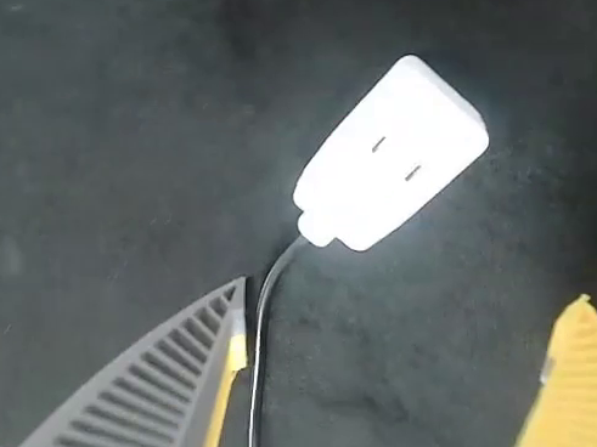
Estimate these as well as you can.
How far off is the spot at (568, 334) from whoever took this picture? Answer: Approx. 4.3 inches.
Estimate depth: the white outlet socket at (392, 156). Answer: Approx. 5.8 inches.
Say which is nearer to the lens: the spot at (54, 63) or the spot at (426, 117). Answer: The spot at (426, 117).
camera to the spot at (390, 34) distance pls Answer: Approx. 6.0 inches.
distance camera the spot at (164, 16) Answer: Approx. 6.2 inches.
